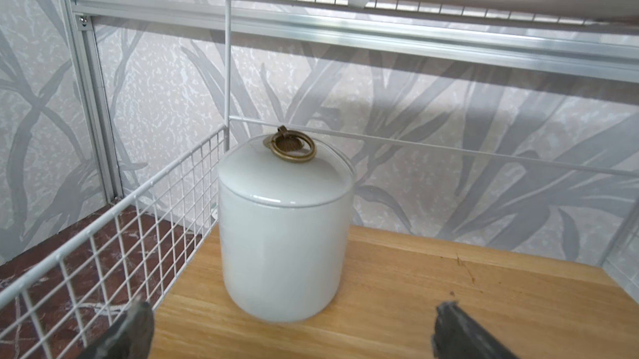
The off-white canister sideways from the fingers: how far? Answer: left by 4 millimetres
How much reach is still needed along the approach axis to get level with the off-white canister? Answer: roughly 49 millimetres
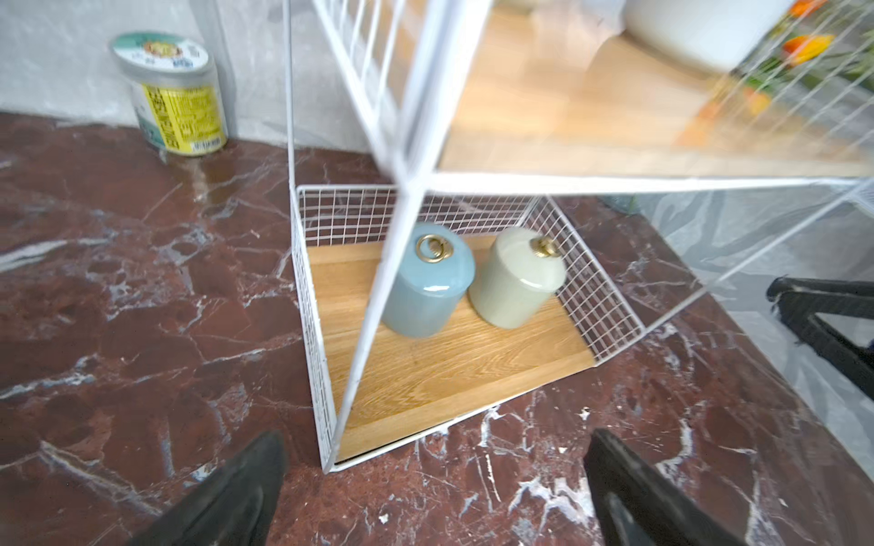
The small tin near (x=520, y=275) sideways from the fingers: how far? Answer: right by 78 millimetres
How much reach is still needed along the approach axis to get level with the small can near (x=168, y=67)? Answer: roughly 284 millimetres
